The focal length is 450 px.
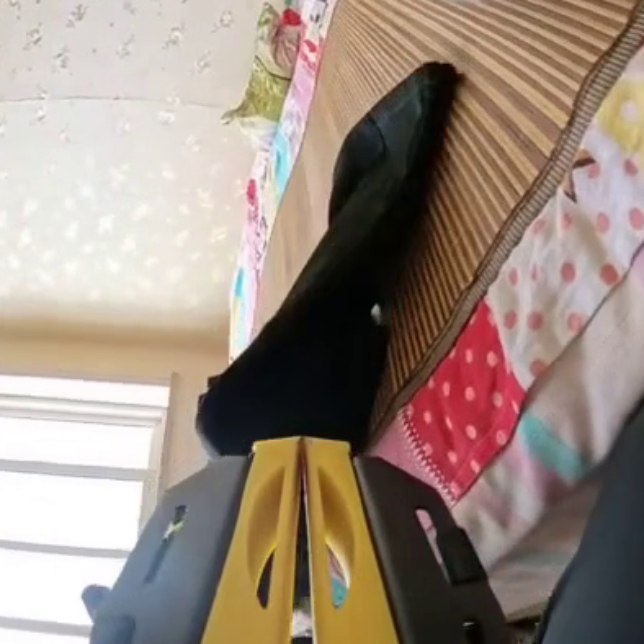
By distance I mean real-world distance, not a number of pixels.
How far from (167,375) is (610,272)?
9.363 ft

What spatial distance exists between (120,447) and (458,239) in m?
2.830

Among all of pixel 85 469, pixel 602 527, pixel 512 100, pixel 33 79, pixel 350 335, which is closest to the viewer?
pixel 602 527

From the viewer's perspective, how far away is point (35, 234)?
89.64 inches

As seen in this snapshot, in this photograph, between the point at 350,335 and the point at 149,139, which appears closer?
the point at 350,335

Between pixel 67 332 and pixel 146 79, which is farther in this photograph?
pixel 67 332

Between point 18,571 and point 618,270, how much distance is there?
9.247ft

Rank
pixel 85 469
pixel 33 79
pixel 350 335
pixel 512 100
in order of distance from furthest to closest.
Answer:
pixel 85 469 → pixel 33 79 → pixel 350 335 → pixel 512 100

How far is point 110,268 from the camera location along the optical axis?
99.67 inches

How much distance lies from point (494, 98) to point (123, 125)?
206.7 cm

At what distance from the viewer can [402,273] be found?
0.437m

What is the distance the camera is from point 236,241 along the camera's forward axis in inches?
98.86

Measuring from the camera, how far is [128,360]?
280.3 centimetres

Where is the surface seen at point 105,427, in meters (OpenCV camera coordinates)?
(-1.424, 0.632, 2.742)

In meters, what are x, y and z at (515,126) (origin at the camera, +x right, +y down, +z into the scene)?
(0.132, -0.141, 0.300)

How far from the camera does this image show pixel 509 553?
0.313 metres

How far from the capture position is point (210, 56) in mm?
1808

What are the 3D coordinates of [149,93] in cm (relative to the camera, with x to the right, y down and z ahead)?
(-72.3, -104.7, 188.6)

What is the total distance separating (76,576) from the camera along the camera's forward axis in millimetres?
1986

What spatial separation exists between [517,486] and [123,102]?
219.6 centimetres

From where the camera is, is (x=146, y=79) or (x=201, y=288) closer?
(x=146, y=79)

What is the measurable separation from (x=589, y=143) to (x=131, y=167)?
2.275 metres

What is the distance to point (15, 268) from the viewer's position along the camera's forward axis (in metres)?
2.394
